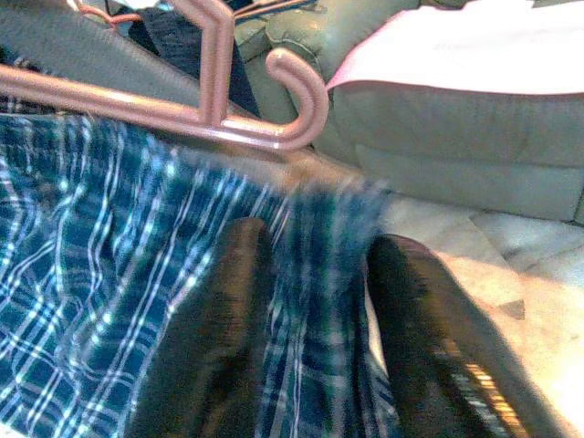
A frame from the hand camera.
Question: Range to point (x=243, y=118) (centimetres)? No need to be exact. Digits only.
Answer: 13

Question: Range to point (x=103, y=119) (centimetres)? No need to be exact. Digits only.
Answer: 14

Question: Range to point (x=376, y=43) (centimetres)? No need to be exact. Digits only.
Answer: 92

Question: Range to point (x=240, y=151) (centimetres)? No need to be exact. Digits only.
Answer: 13

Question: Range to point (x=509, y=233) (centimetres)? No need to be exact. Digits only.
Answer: 95

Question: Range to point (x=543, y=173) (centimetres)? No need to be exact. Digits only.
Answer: 80

